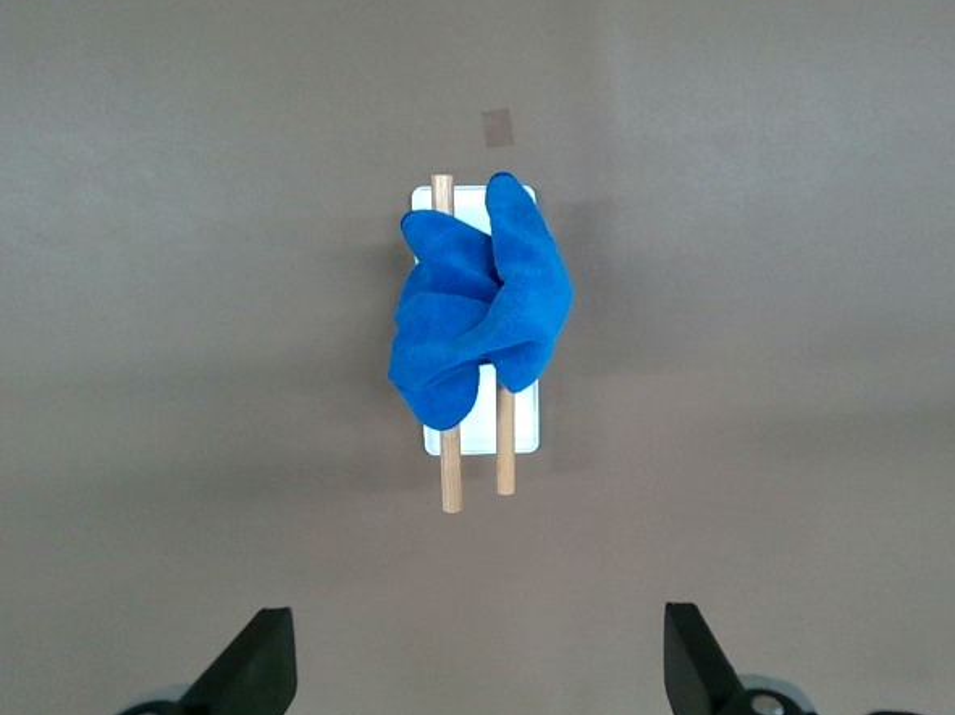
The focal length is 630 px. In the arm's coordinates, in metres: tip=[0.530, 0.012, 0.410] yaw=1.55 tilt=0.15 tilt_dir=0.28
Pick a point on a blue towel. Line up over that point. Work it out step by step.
Blue towel: at (450, 307)
Going straight down, the gripper lands at: (490, 345)
Gap right in the image ≈ -0.024 m
Gap up in the image ≈ 0.052 m
Image right, in the arm's axes = (cos(yaw), sin(yaw)) = (cos(1.55), sin(1.55)) = (0.021, 1.000)
Image up, in the arm's axes = (-sin(yaw), cos(yaw)) = (-1.000, 0.021)
Move = gap right × image right + gap up × image up = -0.024 × (0.021, 1.000) + 0.052 × (-1.000, 0.021) = (-0.053, -0.023) m
New position = tip + move = (0.530, 0.012) + (-0.053, -0.023) = (0.477, -0.011) m
Length of the move = √((-0.053)² + (-0.023)²) = 0.058 m
Lined up before the move (within 0.02 m)? 0.058 ≥ 0.02, so no
